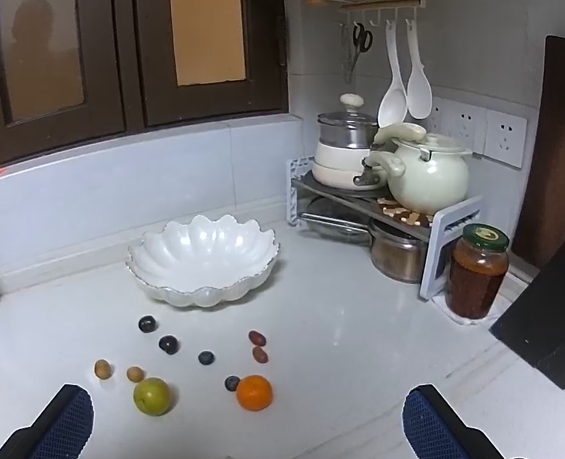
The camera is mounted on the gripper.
nearer item, the spot at pixel (289, 155) vs the jar at (477, 276) - The jar at (477, 276).
nearer item, the green apple at (152, 396) vs the white scalloped bowl at (204, 252) - The green apple.
the jar at (477, 276)–the green apple at (152, 396) distance - 50.9 centimeters.
depth at the spot at pixel (153, 107) - 78.0 centimeters.
lens-to-spot at pixel (229, 6) distance - 78.3 centimeters.
estimated depth of the spot at pixel (84, 153) - 68.6 centimeters.
closer to viewer the spot at pixel (73, 133) vs the spot at pixel (330, 96) - The spot at pixel (73, 133).
